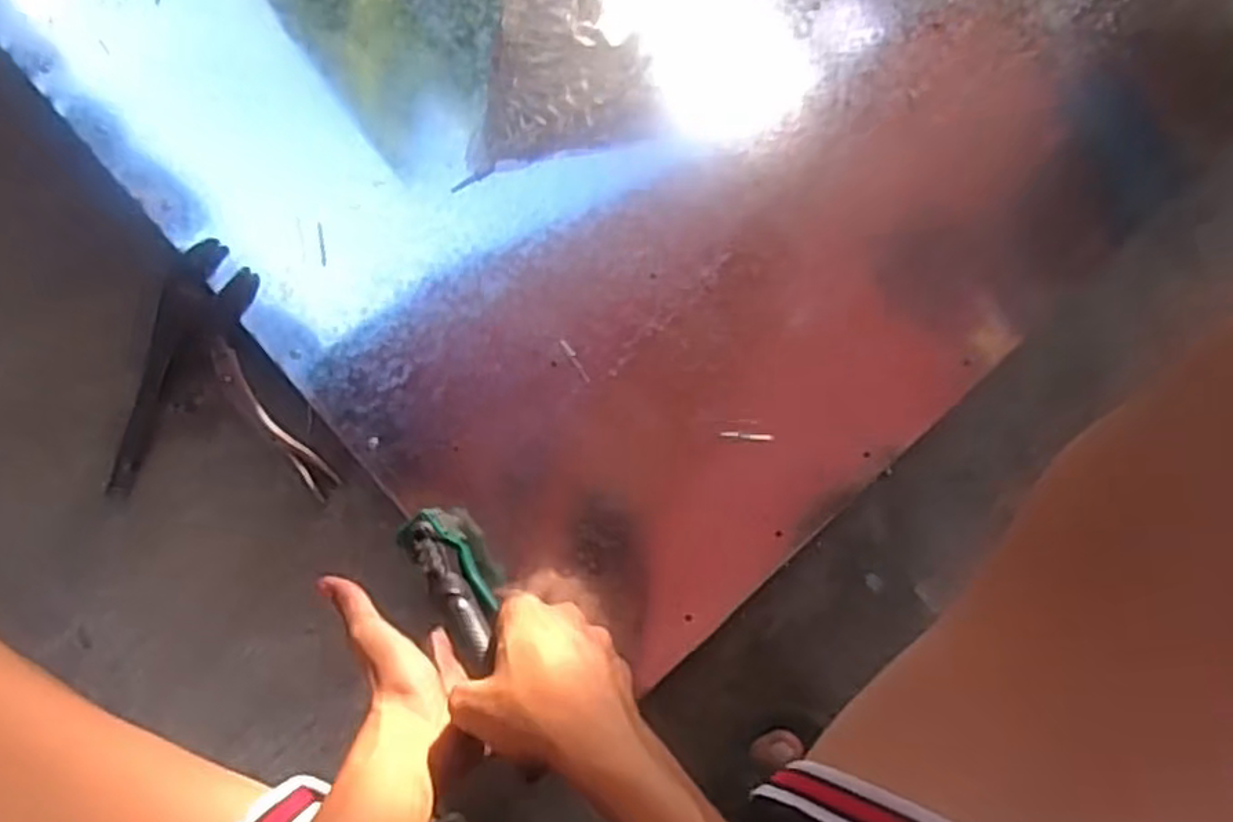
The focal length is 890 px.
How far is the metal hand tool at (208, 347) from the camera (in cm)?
70.9
